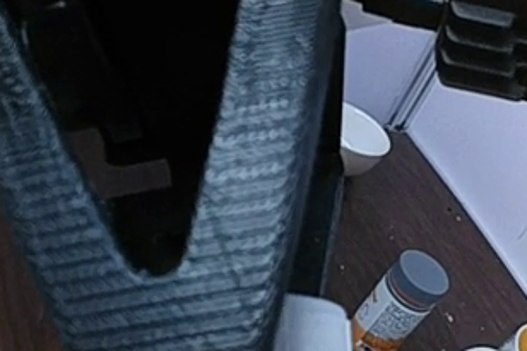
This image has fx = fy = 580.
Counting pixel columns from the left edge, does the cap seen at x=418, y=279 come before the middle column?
no
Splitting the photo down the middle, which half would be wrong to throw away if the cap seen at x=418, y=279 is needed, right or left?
right
